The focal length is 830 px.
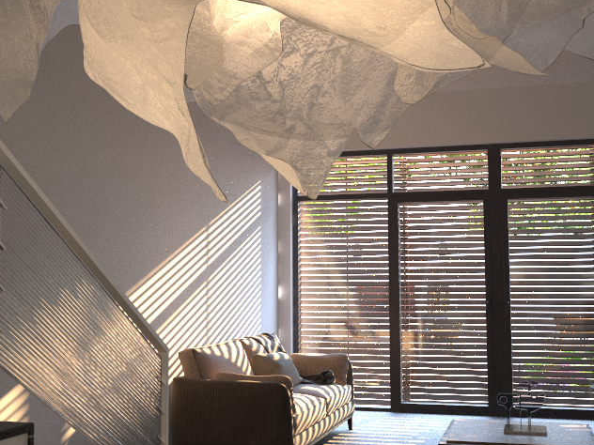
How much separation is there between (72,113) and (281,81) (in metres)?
4.49

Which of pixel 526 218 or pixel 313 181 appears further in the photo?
pixel 526 218

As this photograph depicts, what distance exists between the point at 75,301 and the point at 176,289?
3.31 meters

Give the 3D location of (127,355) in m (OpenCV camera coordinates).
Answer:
(-0.79, 0.62, 3.87)

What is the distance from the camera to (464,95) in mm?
9082

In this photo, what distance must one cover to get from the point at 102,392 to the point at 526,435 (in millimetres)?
3496

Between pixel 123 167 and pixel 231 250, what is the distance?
230cm

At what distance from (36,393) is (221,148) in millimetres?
4870

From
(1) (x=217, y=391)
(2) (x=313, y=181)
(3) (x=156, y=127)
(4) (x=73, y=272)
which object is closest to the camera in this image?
(2) (x=313, y=181)

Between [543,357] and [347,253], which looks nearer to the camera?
[543,357]

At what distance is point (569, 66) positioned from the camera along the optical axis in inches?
308

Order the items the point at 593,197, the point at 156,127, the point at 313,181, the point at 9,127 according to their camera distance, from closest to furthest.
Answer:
the point at 313,181, the point at 9,127, the point at 156,127, the point at 593,197

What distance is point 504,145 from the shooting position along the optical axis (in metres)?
9.03

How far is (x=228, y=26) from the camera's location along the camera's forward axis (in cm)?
93

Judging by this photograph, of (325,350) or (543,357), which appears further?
(325,350)

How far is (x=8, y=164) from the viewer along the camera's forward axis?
3.03 metres

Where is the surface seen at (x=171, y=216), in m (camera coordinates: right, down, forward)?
(-1.01, -0.05, 6.69)

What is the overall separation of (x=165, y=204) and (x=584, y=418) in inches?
196

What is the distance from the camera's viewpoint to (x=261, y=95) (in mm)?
1008

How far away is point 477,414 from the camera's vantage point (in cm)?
890

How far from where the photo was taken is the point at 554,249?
8.88 meters

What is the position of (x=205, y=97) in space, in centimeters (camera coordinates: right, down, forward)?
(-10, -14, 94)

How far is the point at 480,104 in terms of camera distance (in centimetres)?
902
